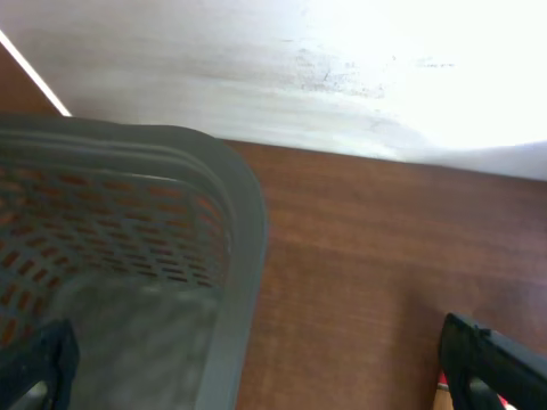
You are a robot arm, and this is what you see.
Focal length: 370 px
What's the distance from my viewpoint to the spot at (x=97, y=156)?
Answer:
23.2 cm.
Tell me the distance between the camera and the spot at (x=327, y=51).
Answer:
40.3 cm.
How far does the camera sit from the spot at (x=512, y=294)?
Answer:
44.7 cm.
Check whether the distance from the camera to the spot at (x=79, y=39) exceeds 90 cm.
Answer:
No.
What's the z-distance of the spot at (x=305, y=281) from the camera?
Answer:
46.5 cm.
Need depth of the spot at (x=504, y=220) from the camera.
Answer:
49.2 cm.
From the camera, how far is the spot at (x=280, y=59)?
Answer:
42.4 cm.
